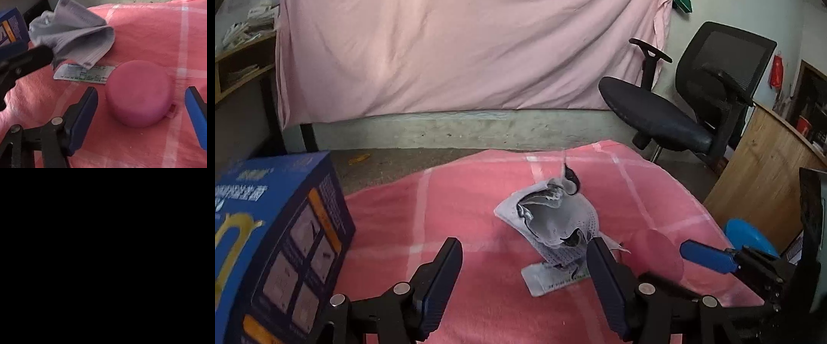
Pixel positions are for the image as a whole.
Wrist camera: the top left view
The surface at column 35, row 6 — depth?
The range from the camera to the surface at column 35, row 6 is 131.6 cm.
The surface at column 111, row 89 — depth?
The range from the camera to the surface at column 111, row 89 is 11.7 cm.
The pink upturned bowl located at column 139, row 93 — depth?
The range from the camera to the pink upturned bowl located at column 139, row 93 is 11.0 cm.
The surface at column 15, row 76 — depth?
The range from the camera to the surface at column 15, row 76 is 10.4 cm.
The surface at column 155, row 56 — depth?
The range from the camera to the surface at column 155, row 56 is 14.9 cm.
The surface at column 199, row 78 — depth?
The range from the camera to the surface at column 199, row 78 is 12.0 cm.
